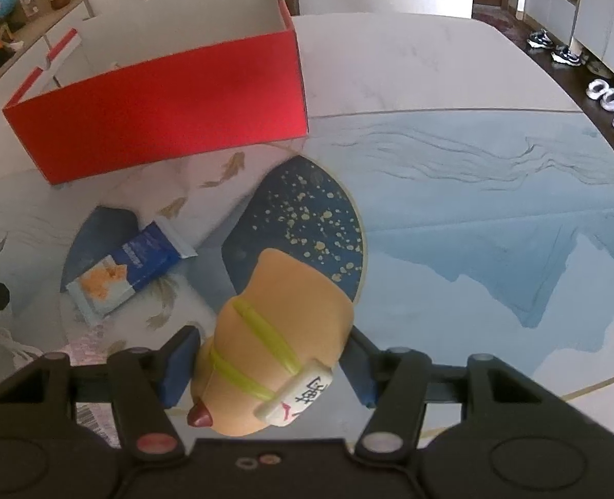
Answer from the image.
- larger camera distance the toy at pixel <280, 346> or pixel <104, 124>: pixel <104, 124>
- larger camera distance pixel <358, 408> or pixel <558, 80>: pixel <558, 80>
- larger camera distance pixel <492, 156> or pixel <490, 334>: pixel <492, 156>
